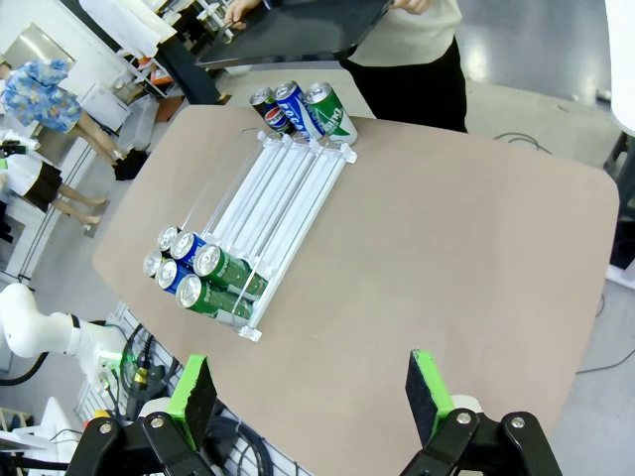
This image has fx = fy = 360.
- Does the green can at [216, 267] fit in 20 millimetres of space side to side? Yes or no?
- No.
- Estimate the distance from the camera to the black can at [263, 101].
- 673 millimetres.
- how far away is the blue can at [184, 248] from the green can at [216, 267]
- 86 millimetres.
